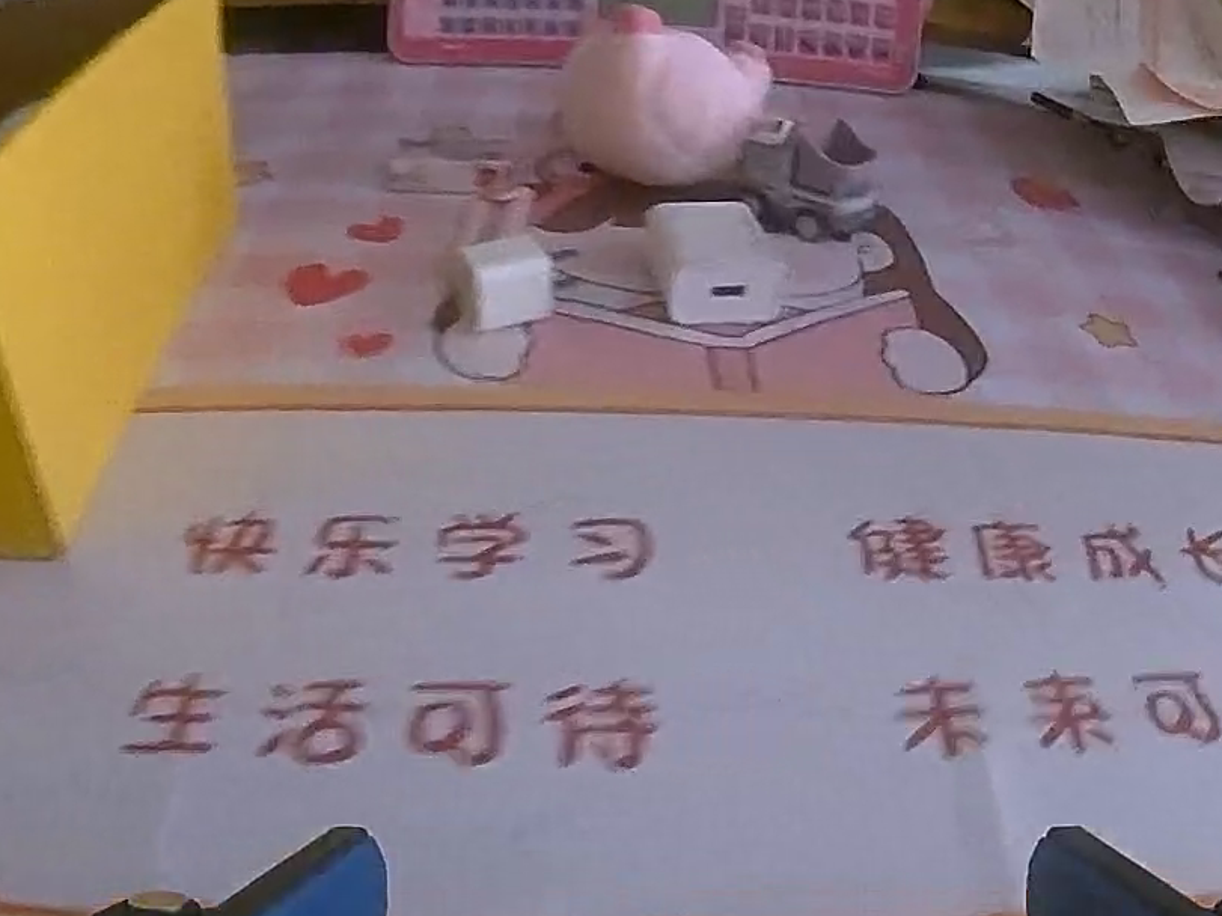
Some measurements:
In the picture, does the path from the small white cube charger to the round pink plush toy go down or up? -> Up
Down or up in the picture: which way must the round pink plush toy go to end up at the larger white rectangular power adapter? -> Down
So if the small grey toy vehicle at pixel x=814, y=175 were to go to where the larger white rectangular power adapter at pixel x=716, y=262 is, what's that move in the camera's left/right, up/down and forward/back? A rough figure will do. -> 4 cm to the left; 6 cm down; 6 cm back
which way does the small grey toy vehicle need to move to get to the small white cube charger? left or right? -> Left
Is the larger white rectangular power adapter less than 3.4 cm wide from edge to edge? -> No
